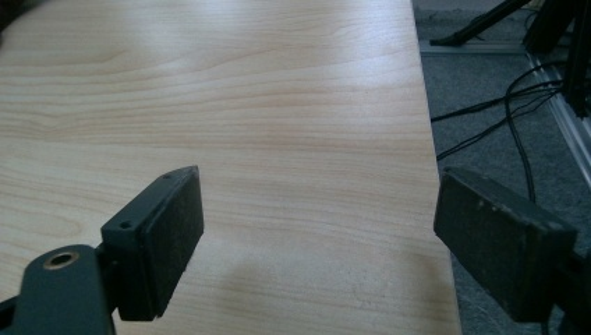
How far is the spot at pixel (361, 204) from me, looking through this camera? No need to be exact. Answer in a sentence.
Looking through the camera, the spot at pixel (361, 204) is about 13 cm away.
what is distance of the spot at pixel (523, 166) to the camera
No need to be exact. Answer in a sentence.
The camera sees the spot at pixel (523, 166) at a depth of 93 cm.
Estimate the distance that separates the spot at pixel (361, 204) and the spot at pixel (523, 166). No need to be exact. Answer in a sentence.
A string stretched from the spot at pixel (361, 204) to the spot at pixel (523, 166) would measure 106 cm.
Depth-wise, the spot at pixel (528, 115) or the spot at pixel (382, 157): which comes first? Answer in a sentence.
Of the spot at pixel (528, 115) and the spot at pixel (382, 157), the lower depth value goes to the spot at pixel (382, 157).
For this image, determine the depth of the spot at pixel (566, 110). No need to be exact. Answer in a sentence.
Seen from the camera, the spot at pixel (566, 110) lies at a depth of 102 cm.
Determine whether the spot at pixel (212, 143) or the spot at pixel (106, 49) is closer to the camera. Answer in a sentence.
In this photo, of the spot at pixel (212, 143) and the spot at pixel (106, 49), the one closer to the camera is the spot at pixel (212, 143).
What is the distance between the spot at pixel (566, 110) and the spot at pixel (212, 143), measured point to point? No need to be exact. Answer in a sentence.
The segment joining the spot at pixel (566, 110) and the spot at pixel (212, 143) has a length of 131 cm.
